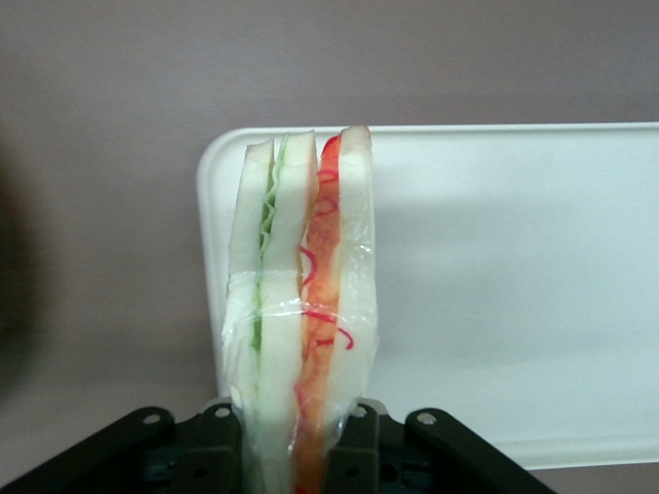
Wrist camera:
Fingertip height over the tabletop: 122 millimetres
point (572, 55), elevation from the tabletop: 0 millimetres
